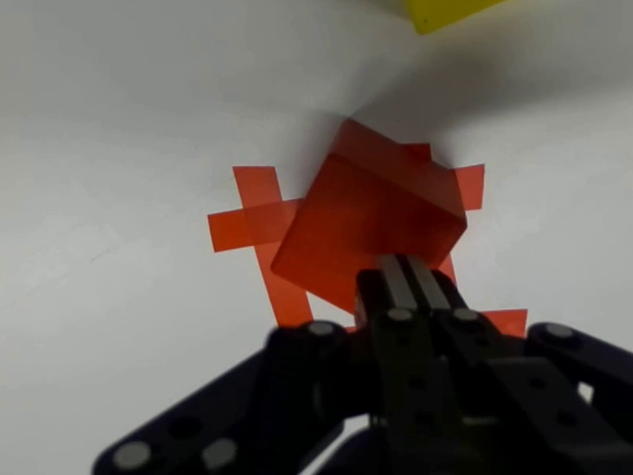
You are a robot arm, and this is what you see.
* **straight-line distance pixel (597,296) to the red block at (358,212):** 12 cm
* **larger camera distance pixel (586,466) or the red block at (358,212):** the red block at (358,212)
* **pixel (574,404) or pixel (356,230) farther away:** pixel (356,230)
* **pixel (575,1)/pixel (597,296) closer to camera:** pixel (575,1)
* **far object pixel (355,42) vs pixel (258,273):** pixel (258,273)
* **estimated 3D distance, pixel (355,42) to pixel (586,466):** 17 cm
